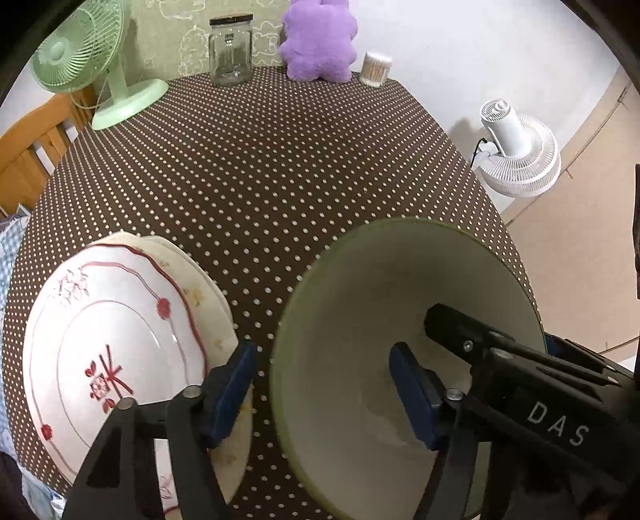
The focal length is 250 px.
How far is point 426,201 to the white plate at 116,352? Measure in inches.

It's about 12.3 inches.

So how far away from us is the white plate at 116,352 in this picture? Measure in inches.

Roughly 4.5 inches from the viewpoint.

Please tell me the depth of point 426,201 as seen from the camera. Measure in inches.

That's 9.7 inches.

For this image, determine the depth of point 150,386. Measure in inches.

4.4 inches from the camera.

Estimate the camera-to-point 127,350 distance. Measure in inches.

Point 127,350 sits about 4.5 inches away.

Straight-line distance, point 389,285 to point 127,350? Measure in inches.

Just about 6.3 inches.

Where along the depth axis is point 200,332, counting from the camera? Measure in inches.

Depth: 4.5 inches.

